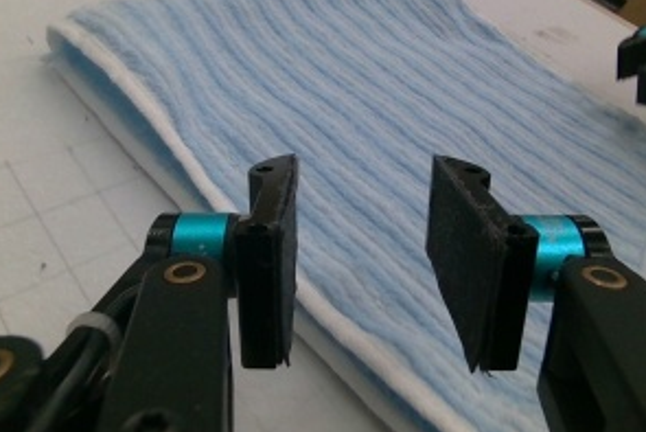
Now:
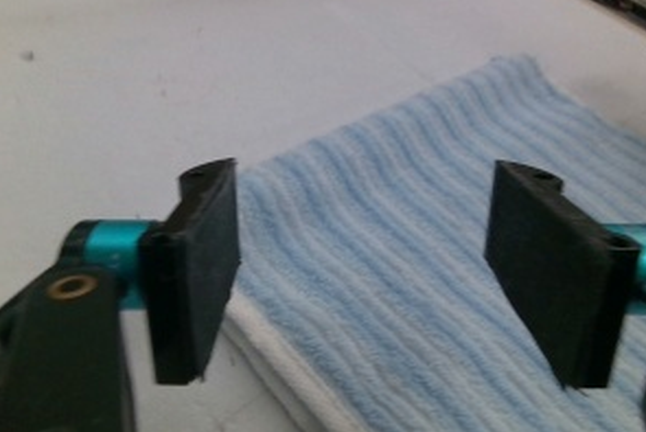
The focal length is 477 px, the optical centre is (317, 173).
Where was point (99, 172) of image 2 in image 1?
[2, 10]
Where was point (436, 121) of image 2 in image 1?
[299, 2]
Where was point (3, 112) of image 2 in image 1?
out of view
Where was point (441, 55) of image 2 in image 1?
out of view
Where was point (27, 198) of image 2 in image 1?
out of view
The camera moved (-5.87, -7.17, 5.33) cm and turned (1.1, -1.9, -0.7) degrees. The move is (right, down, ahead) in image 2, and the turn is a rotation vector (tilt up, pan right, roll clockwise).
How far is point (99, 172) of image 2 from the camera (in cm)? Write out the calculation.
In image 1: (2, 10)
Lens distortion: small
Without the rotation = (2, 10) rotated by (-1.1, 1.9, 0.7) degrees = (28, 20)
Parallax in y = 20 - 172 = -152 px
Pixels from centre = 20 - 173 = -153 px
Depth = (focal length * move down - pixels from centre * move ahead) / parallax = (477 * (-7.17) - (-153) * 5.33) / (-152) = (-3420.09 - (-815.49)) / (-152) = -2604.6 / (-152) = 17.1 cm
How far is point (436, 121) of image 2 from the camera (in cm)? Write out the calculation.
In image 1: (299, 2)
Lens distortion: small
Without the rotation = (299, 2) rotated by (-1.1, 1.9, 0.7) degrees = (317, 12)
Parallax in x = 317 - 436 = -119 px
Pixels from centre = 317 - 317 = 0 px
Depth = (focal length * move right - pixels from centre * move ahead) / parallax = (477 * (-5.87) - 0 * 5.33) / (-119) = (-2799.99 - 0) / (-119) = -2799.99 / (-119) = 23.5 cm
